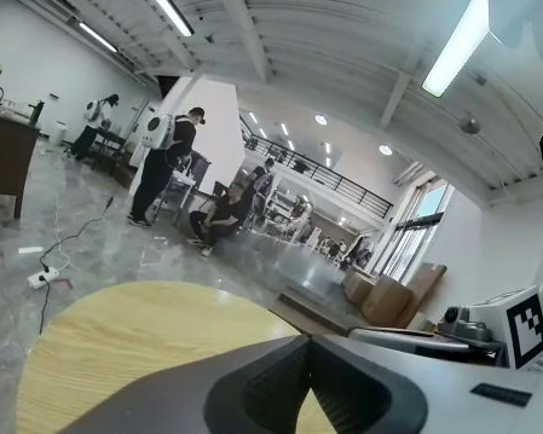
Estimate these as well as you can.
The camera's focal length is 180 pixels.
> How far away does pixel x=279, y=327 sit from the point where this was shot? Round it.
Roughly 44 centimetres
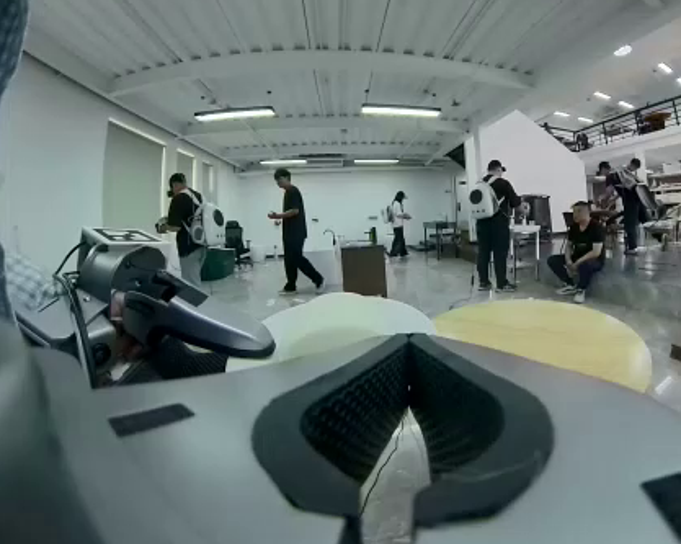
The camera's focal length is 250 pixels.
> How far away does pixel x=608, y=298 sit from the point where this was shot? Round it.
Roughly 157 centimetres
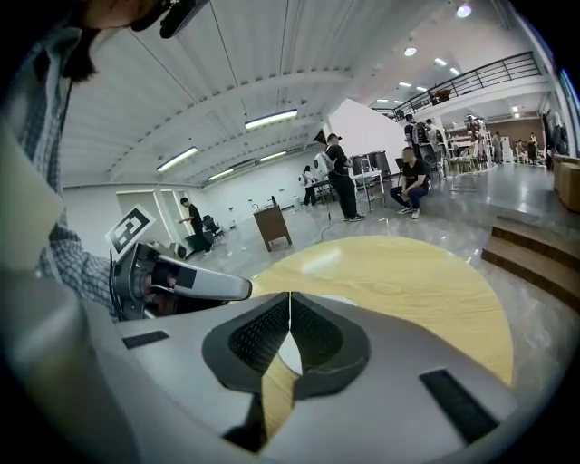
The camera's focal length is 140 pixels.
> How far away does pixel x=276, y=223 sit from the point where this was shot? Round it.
Roughly 225 centimetres
